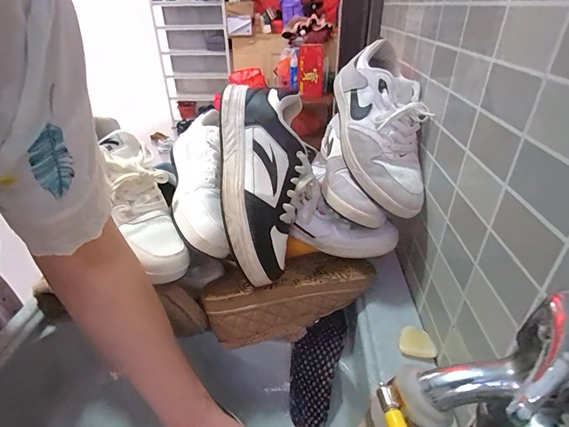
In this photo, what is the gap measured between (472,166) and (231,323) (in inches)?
13.69

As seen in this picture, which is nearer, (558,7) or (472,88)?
(558,7)

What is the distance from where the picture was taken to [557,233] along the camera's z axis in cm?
21.3

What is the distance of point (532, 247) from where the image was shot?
0.236 m

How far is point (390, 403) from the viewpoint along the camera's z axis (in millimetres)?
161

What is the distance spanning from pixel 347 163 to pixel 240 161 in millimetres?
146

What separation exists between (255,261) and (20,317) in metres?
0.338

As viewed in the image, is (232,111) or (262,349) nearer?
(232,111)

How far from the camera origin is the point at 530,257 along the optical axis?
0.238 m

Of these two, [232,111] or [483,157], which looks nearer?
[483,157]

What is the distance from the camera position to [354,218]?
441 mm

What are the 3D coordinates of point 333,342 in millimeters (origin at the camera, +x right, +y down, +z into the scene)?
(73, 194, 501)

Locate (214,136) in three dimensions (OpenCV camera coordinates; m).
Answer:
(-0.107, -0.116, 0.498)

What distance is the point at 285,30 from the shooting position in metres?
2.559

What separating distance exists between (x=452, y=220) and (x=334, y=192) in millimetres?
154

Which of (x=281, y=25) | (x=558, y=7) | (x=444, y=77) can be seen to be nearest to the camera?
(x=558, y=7)

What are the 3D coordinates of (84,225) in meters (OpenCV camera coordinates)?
(-0.180, 0.011, 0.293)

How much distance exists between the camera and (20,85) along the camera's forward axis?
211mm

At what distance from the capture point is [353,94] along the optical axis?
474 mm

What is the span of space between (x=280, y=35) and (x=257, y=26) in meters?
0.255

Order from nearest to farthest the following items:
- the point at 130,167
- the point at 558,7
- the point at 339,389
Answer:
1. the point at 558,7
2. the point at 130,167
3. the point at 339,389

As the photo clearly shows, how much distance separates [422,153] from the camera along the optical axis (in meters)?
0.445

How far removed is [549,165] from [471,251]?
11.8 cm
